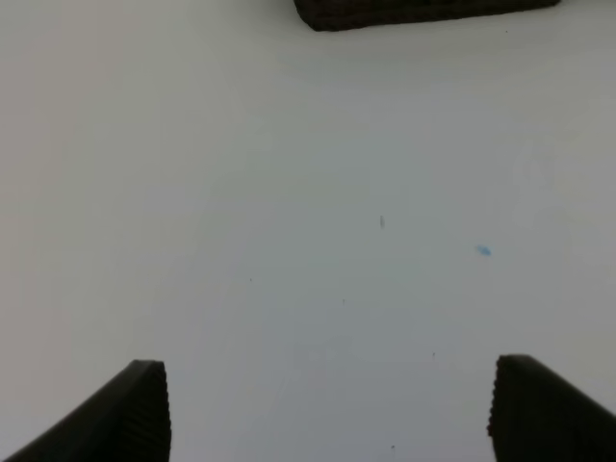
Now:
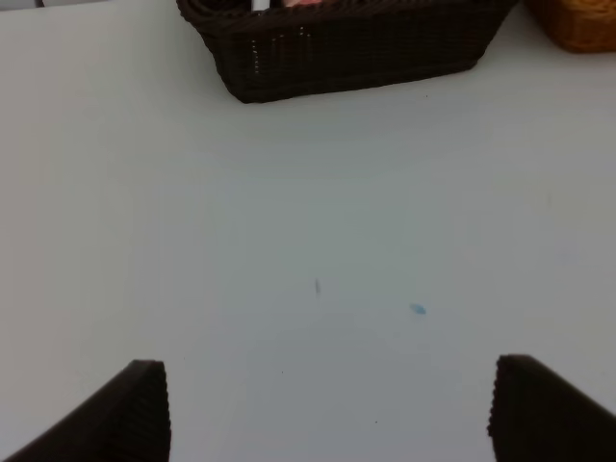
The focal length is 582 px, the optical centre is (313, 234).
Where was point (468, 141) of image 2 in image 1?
[548, 81]
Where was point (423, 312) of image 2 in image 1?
[488, 251]
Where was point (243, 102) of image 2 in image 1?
[315, 30]
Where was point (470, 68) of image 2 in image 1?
[554, 4]
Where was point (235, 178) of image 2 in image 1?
[305, 108]
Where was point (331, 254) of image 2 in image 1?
[398, 189]
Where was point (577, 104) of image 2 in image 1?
out of view
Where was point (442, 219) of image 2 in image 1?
[514, 160]
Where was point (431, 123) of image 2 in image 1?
[510, 60]
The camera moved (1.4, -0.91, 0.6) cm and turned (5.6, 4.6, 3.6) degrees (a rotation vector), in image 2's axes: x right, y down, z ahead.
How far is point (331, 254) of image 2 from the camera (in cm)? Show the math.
Same point in image 1: (398, 189)
Lens distortion: small
Without the rotation = (398, 189) rotated by (-5.6, -4.6, -3.6) degrees = (349, 242)
Disparity in x = 349 − 331 = 18 px
Pixels from centre = 349 − 313 = 36 px
Depth = (focal length × move right − pixels from centre × move ahead) / disparity = (582 × 1.4 − 36 × 0.6) / 18 = (814.8 − 21.6) / 18 = 793.2 / 18 = 44.1 cm
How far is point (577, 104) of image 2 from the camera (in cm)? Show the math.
Same point in image 1: out of view, so can't triangulate
Depth ≈ 55.1 cm
